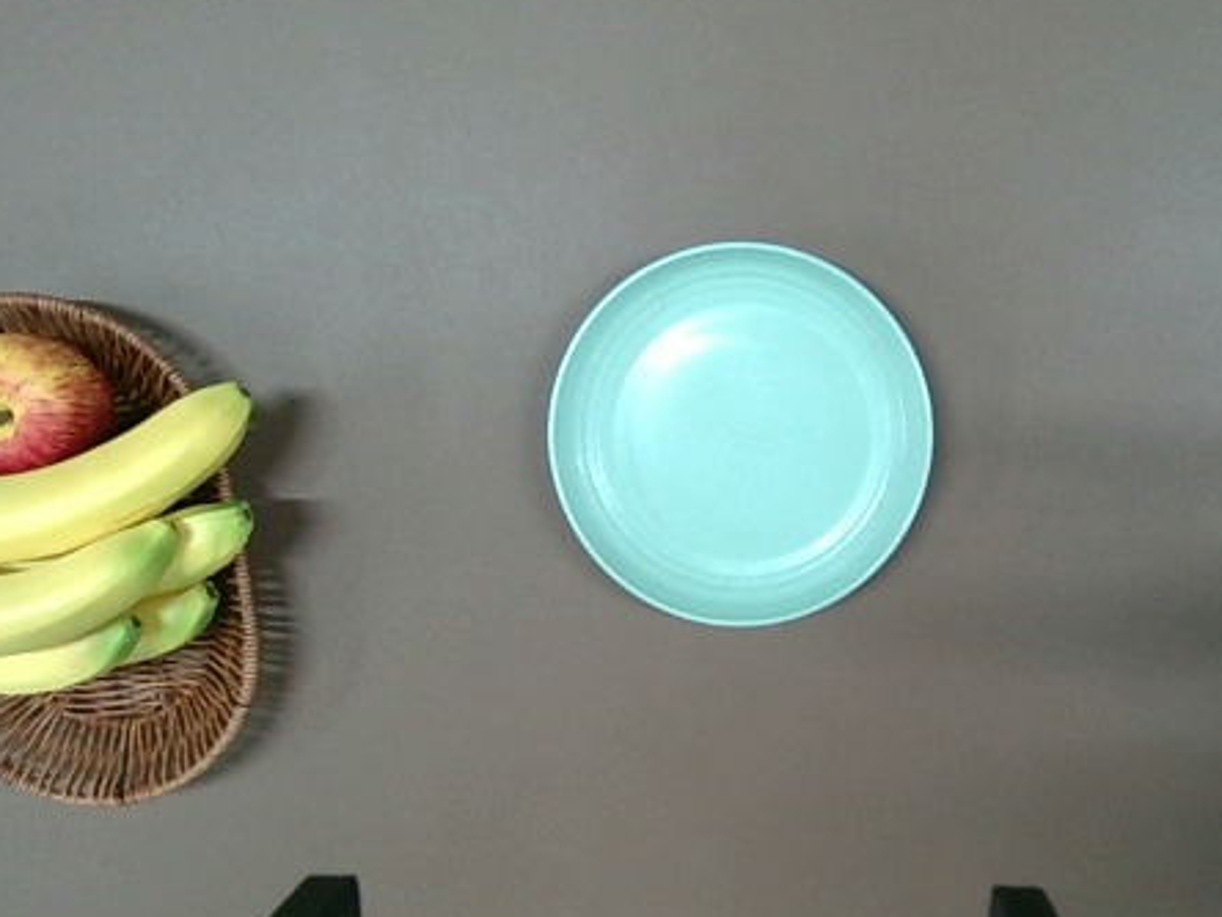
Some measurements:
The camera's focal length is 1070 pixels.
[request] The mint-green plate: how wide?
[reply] 0.199 meters.
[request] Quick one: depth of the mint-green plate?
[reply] 0.566 meters.
